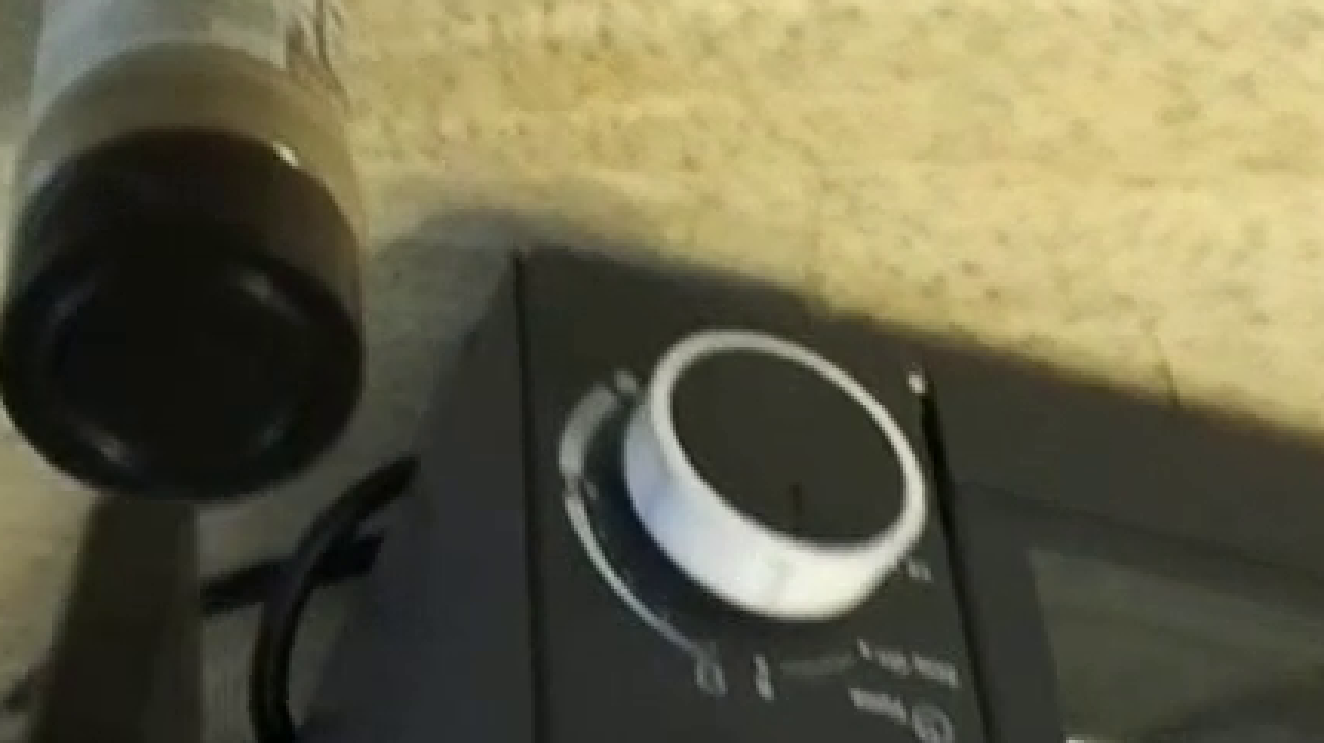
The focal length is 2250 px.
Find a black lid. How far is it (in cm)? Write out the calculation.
Location: (173, 354)
Endpoints: (1, 314), (357, 314)
Apparent span = 357 - 1 = 356 px
Real span ≈ 4.1 cm
Distance = focal length × real span / apparent span = 2250 × 4.1 / 356 = 25.9 cm
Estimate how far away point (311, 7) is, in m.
0.302
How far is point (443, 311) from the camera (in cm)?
38.4
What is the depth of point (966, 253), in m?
0.380
